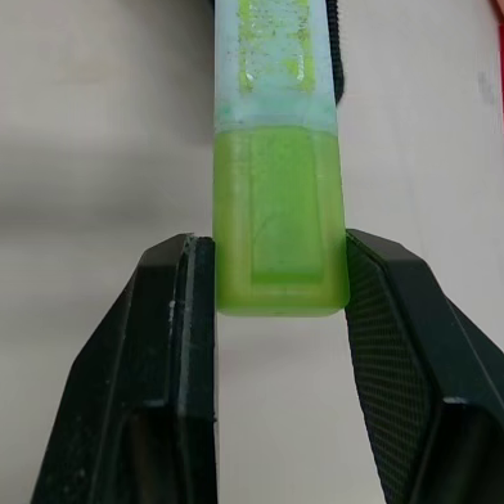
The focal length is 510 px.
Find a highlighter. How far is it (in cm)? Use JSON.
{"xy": [275, 120], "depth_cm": 9.9}
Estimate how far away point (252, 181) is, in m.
0.095
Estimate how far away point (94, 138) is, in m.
0.202
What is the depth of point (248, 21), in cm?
10.6
